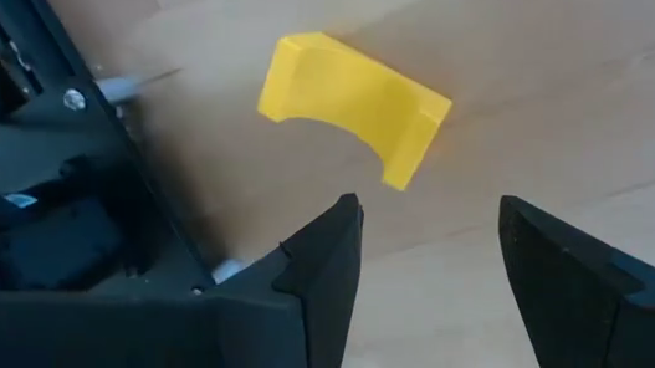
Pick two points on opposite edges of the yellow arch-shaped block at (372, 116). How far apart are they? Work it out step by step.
Real span ≈ 6.9 cm
Edges: (271, 60), (429, 147)
Apparent span = √((429 - 271)² + (147 - 60)²) = 180 px
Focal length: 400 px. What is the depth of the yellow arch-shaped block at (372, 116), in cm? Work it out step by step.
Depth = focal length × real span / apparent span = 400 × 6.9 / 180 = 15.3 cm
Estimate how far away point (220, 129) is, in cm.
18.9
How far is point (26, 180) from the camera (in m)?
0.195
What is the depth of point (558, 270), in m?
0.068
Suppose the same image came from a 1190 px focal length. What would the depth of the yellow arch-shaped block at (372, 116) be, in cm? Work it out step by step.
Depth = focal length × real span / apparent span = 1190 × 6.9 / 180 = 45.6 cm
